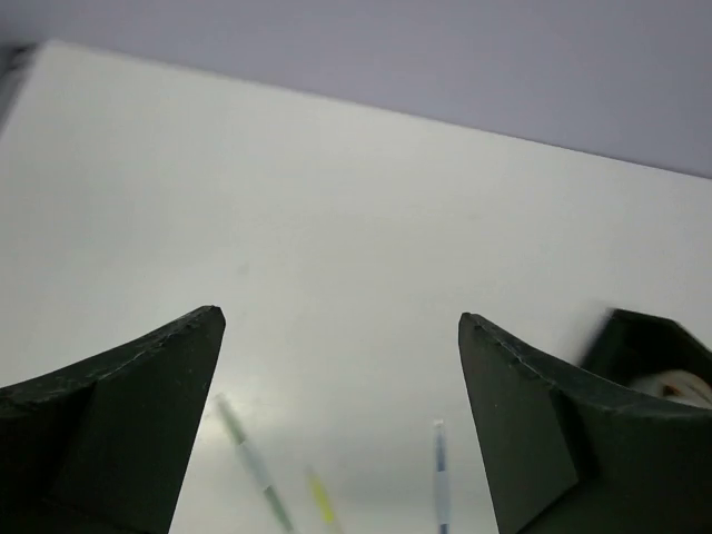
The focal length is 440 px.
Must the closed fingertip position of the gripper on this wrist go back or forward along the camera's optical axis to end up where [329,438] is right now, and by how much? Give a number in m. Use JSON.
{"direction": "forward", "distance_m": 0.290}

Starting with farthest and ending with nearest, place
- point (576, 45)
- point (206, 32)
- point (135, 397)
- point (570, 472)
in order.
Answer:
point (206, 32) → point (576, 45) → point (135, 397) → point (570, 472)

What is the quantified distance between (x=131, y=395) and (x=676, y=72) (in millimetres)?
661

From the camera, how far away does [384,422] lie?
455 millimetres

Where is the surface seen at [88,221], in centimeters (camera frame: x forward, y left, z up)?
(47.1, 29.1, 5.4)

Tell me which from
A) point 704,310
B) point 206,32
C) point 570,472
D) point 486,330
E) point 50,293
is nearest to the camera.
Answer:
point 570,472

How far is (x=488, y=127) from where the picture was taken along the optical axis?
2.087 ft

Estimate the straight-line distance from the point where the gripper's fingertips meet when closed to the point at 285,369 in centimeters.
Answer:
32.4

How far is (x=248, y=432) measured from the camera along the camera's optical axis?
427 mm

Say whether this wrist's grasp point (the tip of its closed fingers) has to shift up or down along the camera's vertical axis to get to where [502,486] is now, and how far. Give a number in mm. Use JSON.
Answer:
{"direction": "down", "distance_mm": 36}

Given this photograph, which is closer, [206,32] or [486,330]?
[486,330]

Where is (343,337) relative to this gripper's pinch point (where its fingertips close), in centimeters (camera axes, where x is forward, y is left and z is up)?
(32.9, 0.8, -5.6)

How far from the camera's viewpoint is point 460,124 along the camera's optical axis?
0.633m

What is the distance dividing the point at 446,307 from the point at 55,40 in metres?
0.597

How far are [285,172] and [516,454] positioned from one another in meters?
0.487

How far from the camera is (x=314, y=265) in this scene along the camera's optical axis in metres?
0.501

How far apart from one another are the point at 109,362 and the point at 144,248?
16.53 inches

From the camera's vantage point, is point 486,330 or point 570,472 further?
point 486,330

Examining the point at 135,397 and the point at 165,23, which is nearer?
the point at 135,397

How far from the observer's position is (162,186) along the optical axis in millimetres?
502

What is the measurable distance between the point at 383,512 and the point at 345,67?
1.705 feet

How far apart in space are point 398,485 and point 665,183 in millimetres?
596

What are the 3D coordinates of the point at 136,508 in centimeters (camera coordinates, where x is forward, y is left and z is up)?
(9.4, 4.8, -5.2)

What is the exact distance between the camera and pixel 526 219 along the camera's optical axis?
1.912 ft

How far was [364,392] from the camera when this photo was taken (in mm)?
462

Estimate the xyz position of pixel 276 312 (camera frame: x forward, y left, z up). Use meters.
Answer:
(0.474, 0.086, -0.044)

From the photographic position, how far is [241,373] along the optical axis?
0.445 m
